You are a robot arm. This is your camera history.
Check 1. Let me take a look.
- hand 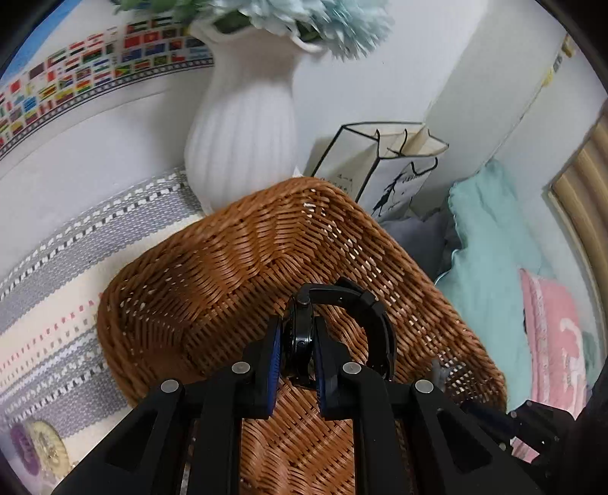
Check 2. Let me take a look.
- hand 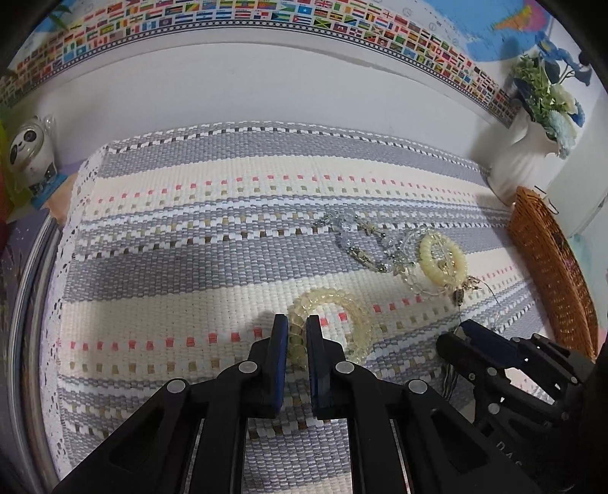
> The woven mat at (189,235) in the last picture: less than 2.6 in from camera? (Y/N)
N
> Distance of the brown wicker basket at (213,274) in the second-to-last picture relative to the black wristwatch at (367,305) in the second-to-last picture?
~4.0 in
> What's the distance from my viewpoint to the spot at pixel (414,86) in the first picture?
~13.4 in
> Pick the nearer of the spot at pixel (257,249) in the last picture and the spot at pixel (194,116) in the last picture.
the spot at pixel (257,249) in the last picture
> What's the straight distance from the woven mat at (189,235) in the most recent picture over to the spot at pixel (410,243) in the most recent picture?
~6.8 in
